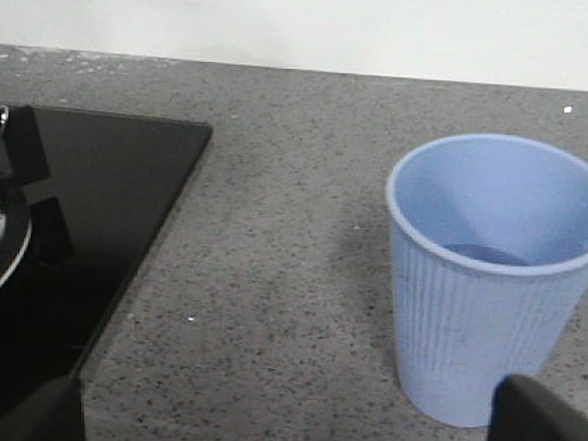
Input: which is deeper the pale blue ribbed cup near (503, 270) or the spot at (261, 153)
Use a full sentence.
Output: Of the pair the pale blue ribbed cup near (503, 270) and the spot at (261, 153), the one farther out is the spot at (261, 153).
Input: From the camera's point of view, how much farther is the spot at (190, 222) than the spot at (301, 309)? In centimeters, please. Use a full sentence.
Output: Depth-wise, the spot at (190, 222) exceeds the spot at (301, 309) by 5.5 centimeters.
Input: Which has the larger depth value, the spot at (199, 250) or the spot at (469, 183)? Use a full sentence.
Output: Comparing the spot at (199, 250) with the spot at (469, 183), the object at greater depth is the spot at (199, 250).
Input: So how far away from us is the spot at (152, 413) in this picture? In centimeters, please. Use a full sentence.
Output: The spot at (152, 413) lies at roughly 30.5 centimeters from the camera.
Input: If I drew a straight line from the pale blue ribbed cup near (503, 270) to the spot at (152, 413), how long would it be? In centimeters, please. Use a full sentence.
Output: The 3D distance between the pale blue ribbed cup near (503, 270) and the spot at (152, 413) comes to 17.0 centimeters.
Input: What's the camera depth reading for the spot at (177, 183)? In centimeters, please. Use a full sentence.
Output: The range from the camera to the spot at (177, 183) is 42.4 centimeters.
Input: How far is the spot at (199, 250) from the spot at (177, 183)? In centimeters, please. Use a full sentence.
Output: The vector from the spot at (199, 250) to the spot at (177, 183) has a length of 5.7 centimeters.
